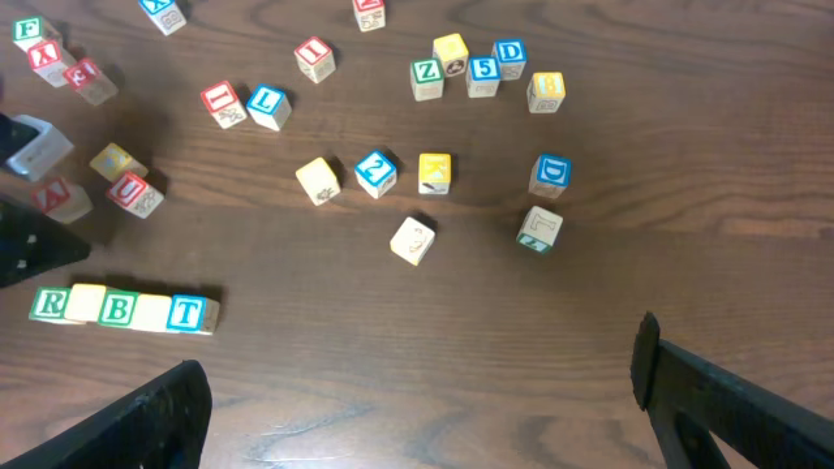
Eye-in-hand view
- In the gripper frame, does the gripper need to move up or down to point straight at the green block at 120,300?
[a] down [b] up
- a
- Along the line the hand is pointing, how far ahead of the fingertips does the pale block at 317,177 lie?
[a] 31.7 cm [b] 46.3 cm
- a
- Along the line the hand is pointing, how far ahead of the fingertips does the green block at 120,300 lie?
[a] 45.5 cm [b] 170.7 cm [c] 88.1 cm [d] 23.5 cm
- d
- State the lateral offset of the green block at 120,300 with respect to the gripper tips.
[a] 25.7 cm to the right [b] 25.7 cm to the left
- b
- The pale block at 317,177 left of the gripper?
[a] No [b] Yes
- b
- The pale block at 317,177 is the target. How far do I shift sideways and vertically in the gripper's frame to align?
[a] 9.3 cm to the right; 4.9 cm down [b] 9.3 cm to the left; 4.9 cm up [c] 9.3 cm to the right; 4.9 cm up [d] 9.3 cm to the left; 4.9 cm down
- d
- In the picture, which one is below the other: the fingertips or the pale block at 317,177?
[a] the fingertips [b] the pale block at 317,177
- a
